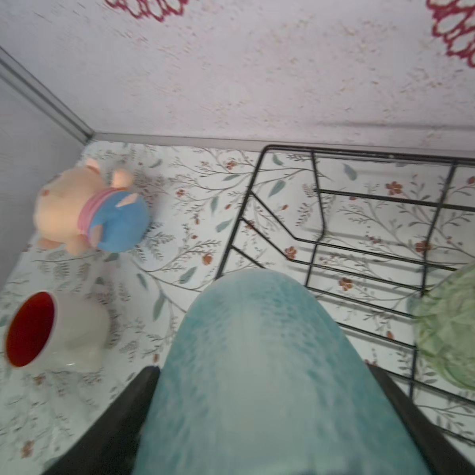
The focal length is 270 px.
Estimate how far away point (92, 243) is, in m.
0.338
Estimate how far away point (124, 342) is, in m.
0.358
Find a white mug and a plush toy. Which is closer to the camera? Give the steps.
White mug: at (56, 333), depth ≈ 29.9 cm
Plush toy: at (88, 215), depth ≈ 36.9 cm
Comparison: 29.9 < 36.9
Closer to the camera: white mug
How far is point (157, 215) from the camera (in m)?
0.429
